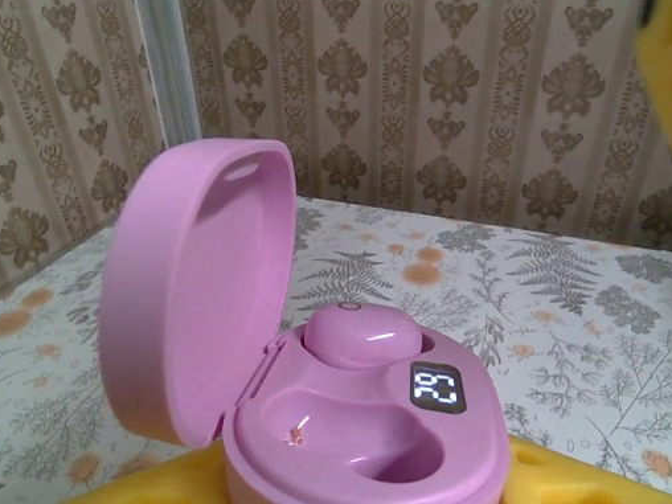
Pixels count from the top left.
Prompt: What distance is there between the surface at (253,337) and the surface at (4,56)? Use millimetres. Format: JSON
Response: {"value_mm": 595}

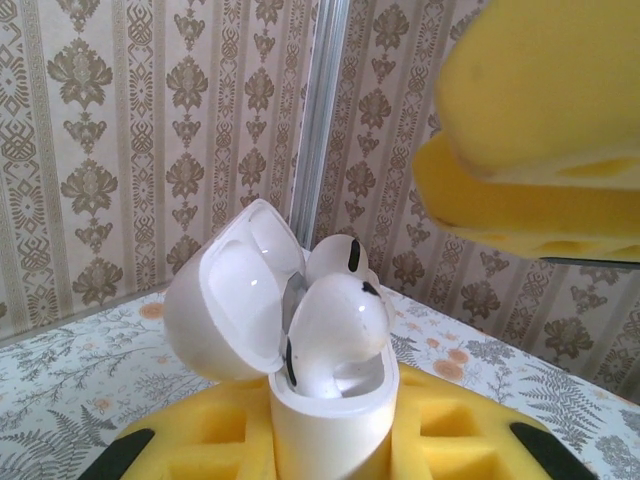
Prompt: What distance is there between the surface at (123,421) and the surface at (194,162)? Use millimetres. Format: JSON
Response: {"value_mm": 377}

